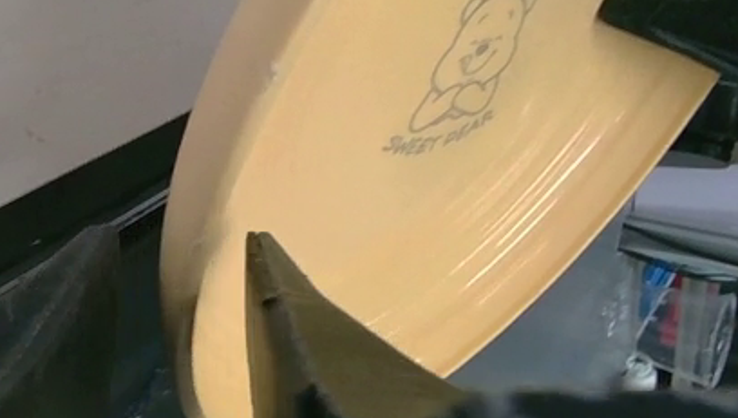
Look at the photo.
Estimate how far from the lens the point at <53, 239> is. 23.5 centimetres
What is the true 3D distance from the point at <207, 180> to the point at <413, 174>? 9.4 centimetres
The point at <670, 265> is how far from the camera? 82.0 centimetres
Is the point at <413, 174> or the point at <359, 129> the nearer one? The point at <359, 129>
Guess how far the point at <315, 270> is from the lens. 18.6 centimetres
